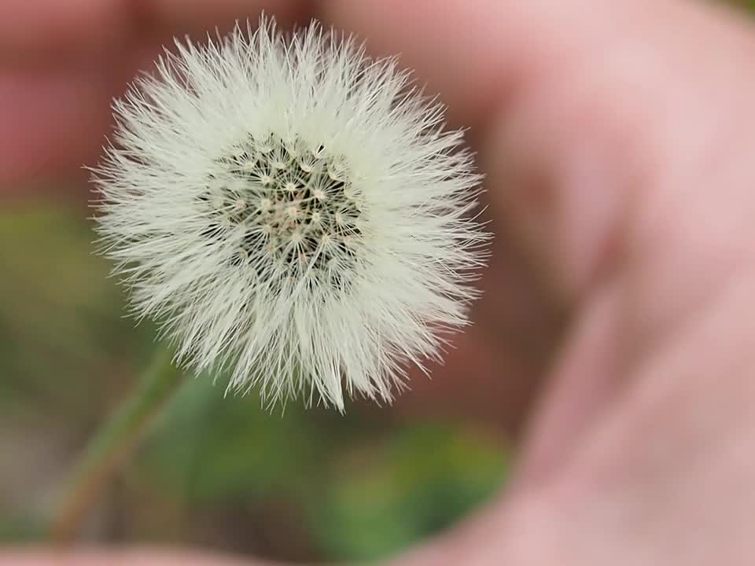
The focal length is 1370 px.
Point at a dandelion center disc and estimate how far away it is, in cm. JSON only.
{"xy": [285, 211], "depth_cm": 10.2}
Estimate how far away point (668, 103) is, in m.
0.124
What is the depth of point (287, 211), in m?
0.102
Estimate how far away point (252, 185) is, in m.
0.103
